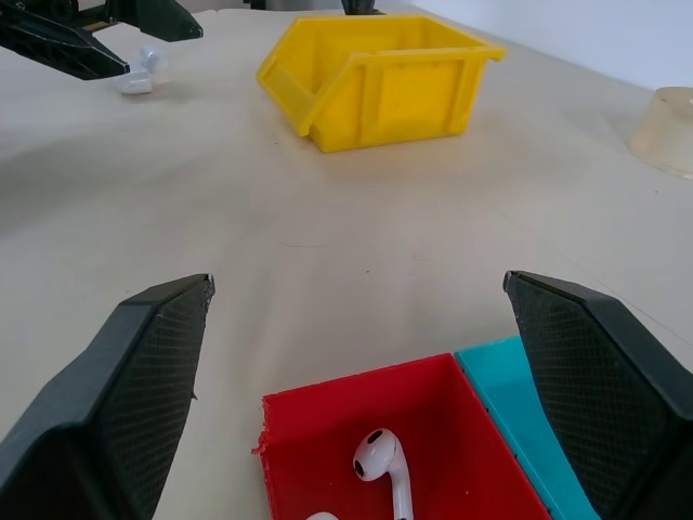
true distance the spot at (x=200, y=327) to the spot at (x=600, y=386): 7.9 centimetres
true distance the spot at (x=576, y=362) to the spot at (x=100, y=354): 7.8 centimetres
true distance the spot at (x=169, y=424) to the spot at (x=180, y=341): 1.5 centimetres
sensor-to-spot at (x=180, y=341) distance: 8.1 centimetres
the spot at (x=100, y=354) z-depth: 6.3 centimetres
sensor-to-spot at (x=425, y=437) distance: 17.2 centimetres
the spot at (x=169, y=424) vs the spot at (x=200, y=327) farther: the spot at (x=200, y=327)
